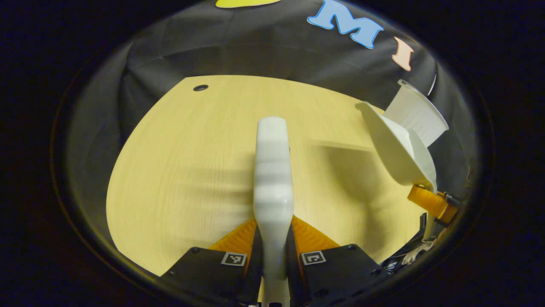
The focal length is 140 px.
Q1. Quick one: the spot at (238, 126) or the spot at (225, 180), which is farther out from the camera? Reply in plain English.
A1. Seen from the camera, of the spot at (225, 180) and the spot at (238, 126) the further one is the spot at (238, 126).

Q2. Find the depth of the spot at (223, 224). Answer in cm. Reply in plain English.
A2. In camera coordinates, the spot at (223, 224) has a depth of 14.9 centimeters.

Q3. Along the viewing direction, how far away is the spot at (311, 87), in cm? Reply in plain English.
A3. The camera sees the spot at (311, 87) at a depth of 47.9 centimeters.

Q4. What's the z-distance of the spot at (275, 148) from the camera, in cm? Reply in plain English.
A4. The range from the camera to the spot at (275, 148) is 13.2 centimeters.

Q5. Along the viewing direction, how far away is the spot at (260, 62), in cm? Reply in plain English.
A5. From the viewpoint of this photo, the spot at (260, 62) is 42.5 centimeters away.

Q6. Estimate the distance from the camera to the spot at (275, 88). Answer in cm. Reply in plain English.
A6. The distance between the lens and the spot at (275, 88) is 39.8 centimeters.

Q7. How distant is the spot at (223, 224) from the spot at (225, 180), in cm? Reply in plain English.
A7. The segment joining the spot at (225, 180) and the spot at (223, 224) has a length of 7.2 centimeters.

